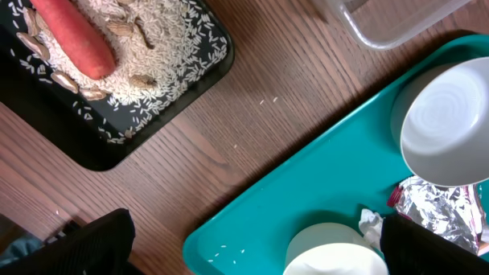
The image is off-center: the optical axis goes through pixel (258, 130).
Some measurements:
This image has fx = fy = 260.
What are the components, in m, of the vector that starts at the fingertips and ends at the carrot? Use camera axes x right, y down, z forward.
Answer: (-0.139, -0.100, 0.115)
